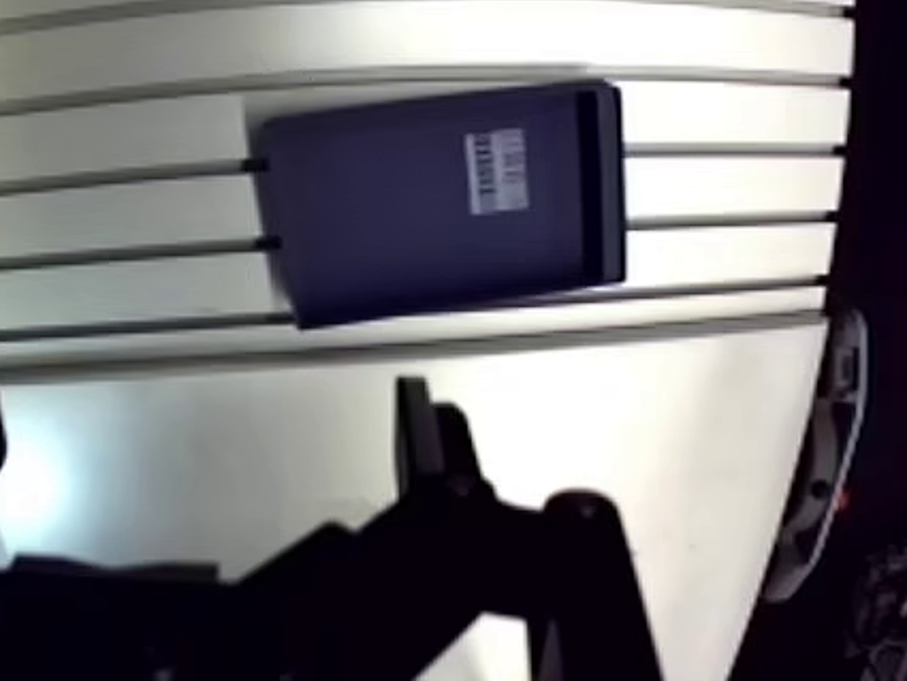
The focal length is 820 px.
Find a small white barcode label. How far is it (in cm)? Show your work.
Pixel: (494, 146)
Edge pixels: (494, 130), (501, 211)
Size in pixels = √((501 - 494)² + (211 - 130)²) = 81 px
True size ≈ 5.0 cm
Depth = focal length · true size / size in pixels = 820 · 5.0 / 81 = 50.6 cm
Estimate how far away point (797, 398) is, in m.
0.559
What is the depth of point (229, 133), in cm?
47.6
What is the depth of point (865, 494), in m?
1.838
